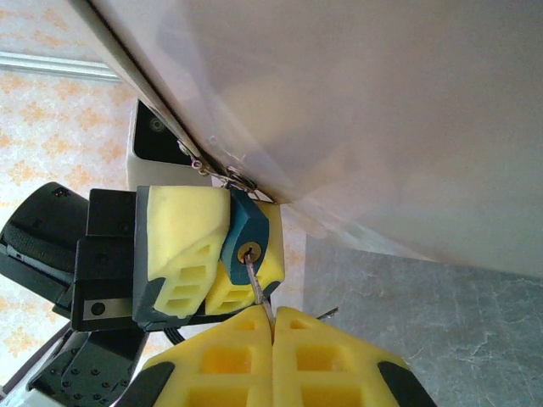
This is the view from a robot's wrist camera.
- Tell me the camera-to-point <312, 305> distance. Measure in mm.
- Looks like 615 mm.
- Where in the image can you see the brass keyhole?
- <249, 251>
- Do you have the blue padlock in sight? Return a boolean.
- true
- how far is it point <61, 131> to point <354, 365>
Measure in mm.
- It comes to 885 mm.
